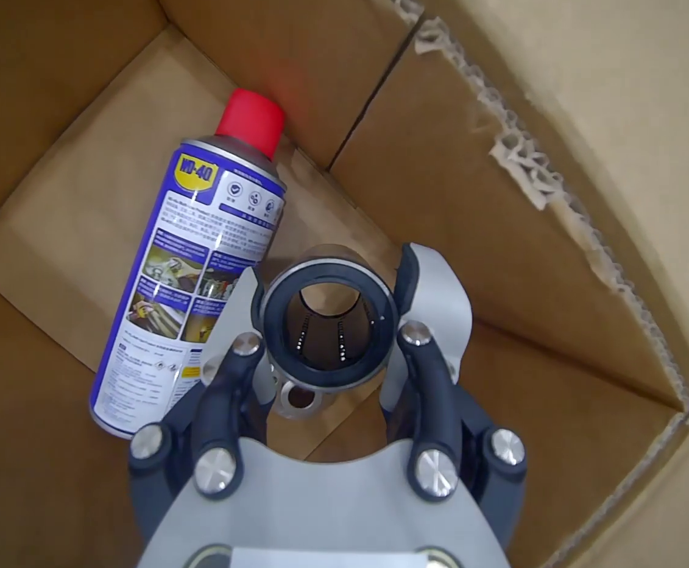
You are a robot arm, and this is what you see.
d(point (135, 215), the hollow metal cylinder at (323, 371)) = 17.8 cm
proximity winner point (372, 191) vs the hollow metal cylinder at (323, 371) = the hollow metal cylinder at (323, 371)
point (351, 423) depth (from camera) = 23.4 cm
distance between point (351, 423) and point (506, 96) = 23.3 cm
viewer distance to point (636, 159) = 6.8 cm
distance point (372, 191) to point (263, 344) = 11.0 cm
